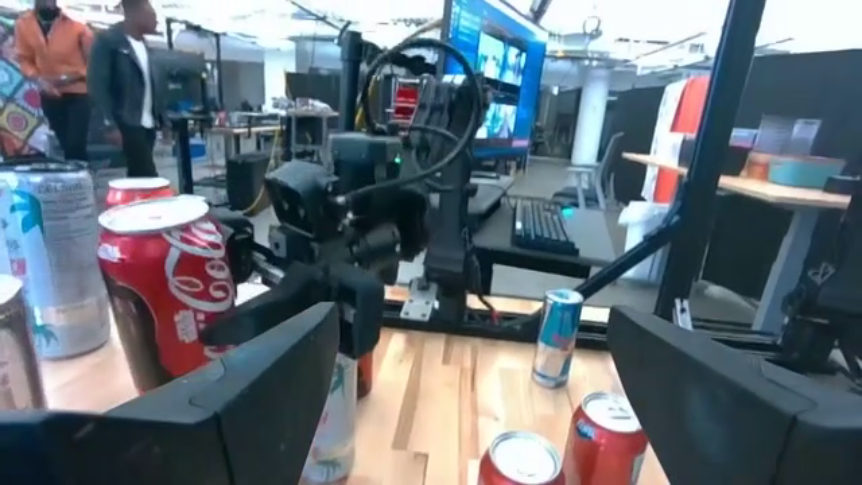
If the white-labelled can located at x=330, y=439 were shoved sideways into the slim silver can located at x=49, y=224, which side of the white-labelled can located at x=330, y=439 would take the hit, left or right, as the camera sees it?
Left
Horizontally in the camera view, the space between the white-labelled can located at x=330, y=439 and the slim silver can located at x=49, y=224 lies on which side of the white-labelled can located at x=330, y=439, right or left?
Left
